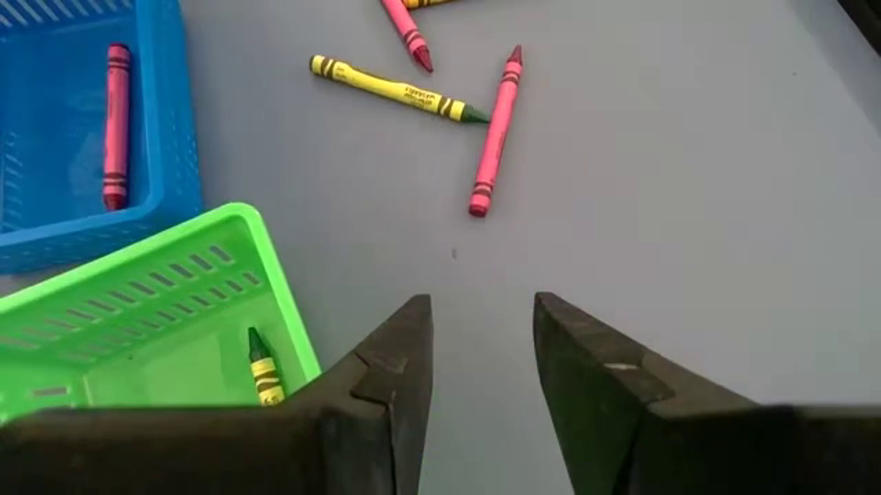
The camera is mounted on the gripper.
When the blue basket near (59,228) is dragged toward the photo's centre, which side of it trails, left or right? Left
To line up the gripper with the yellow-green crayon near (328,68), which way, right or left, should the yellow-green crayon near (328,68) be moved in the camera's view? Right
With image x growing to the right, if the target is the pink crayon near (503,112) and the gripper is at the yellow-green crayon near (328,68), is the error (target x minus gripper x) positive or negative? Positive
For someone behind the camera facing the same way, is the blue basket near (59,228) on their left-hand side? Yes
If you counted objects on each side of the photo's vertical midline, which side's count, left or right, would leave out the green tray near (124,334)? Right
